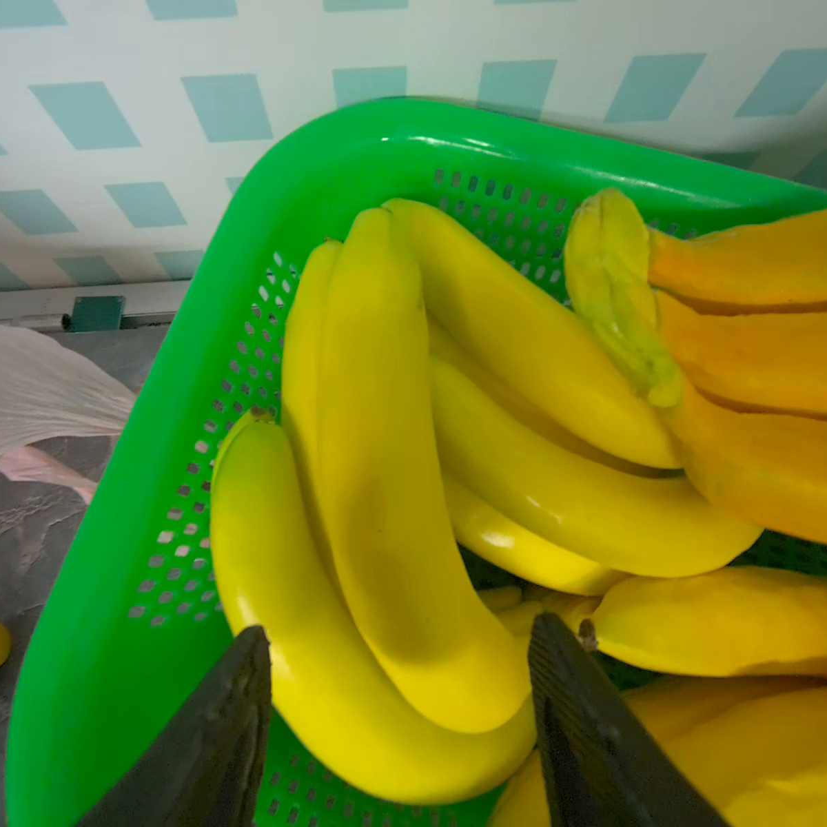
Forward distance along the gripper's axis, fingertips to the green basket @ 116,645? Roughly is fine. -> 3 centimetres
Left of the end effector or right of it, where's the green basket @ 116,645? -> left
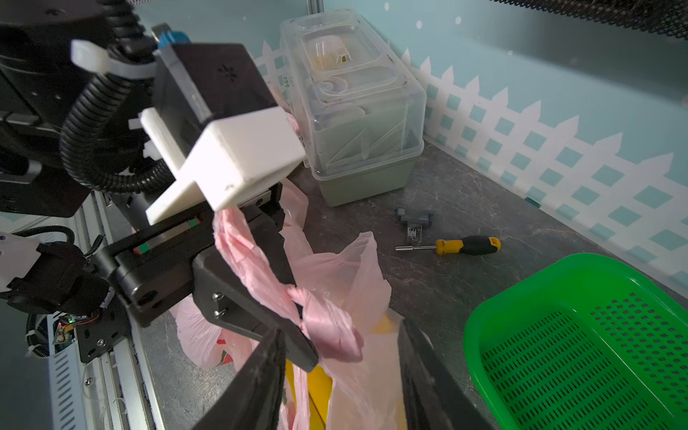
Forward distance along the gripper's axis, fingertips to the twisted bag handle @ 257,257? Roughly is fine. -> 3 centimetres
Left of the end effector or right of it, where's the twisted bag handle @ 257,257? -> left
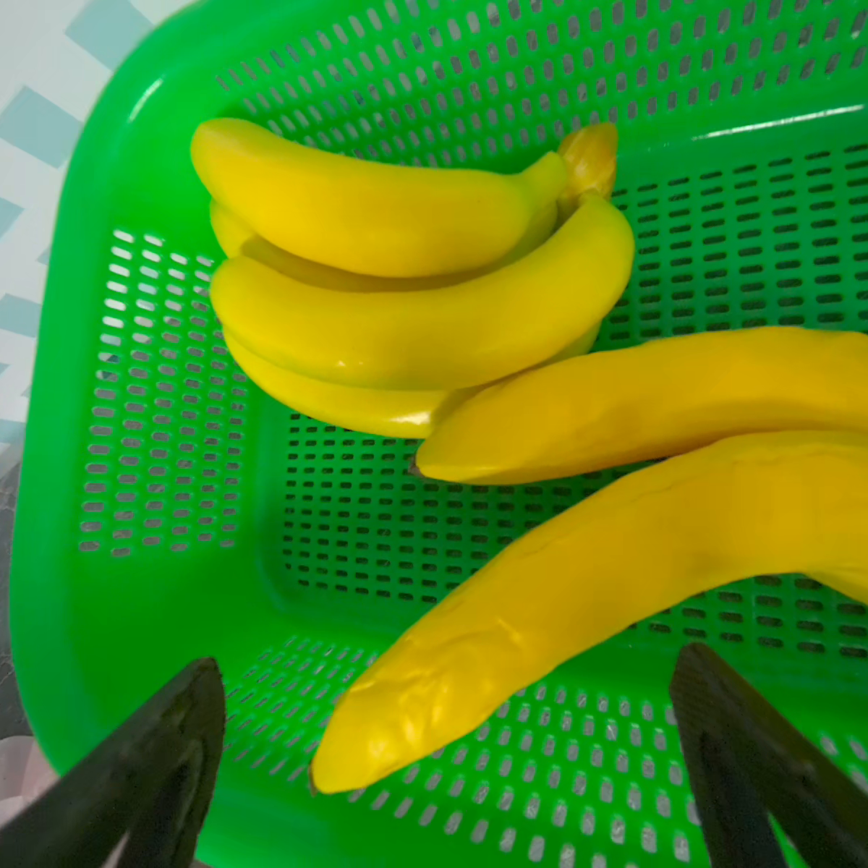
Forward distance along the gripper's axis, fingertips to the long banana @ 699,526? Roughly is fine. -> 3 centimetres
Left of the end effector or right of it, where's the long banana @ 699,526? -> right
